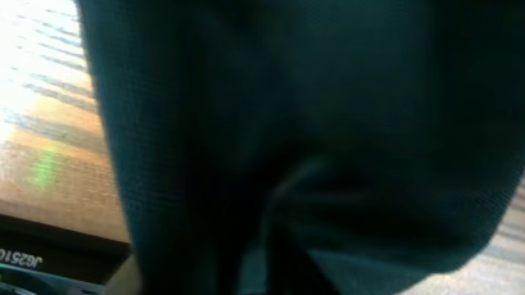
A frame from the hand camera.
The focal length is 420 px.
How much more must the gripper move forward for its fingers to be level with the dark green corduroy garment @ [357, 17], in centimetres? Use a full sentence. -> For the fingertips to be even with the dark green corduroy garment @ [357, 17], the arm must advance 4.3 cm.
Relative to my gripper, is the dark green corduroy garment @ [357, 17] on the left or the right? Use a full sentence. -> Horizontally, the dark green corduroy garment @ [357, 17] is offset from the gripper to the right.
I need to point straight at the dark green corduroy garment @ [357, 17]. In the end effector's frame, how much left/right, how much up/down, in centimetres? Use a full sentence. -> In the gripper frame, pointing the fingers straight at the dark green corduroy garment @ [357, 17] calls for a shift of 3.8 cm to the right and 4.0 cm up.
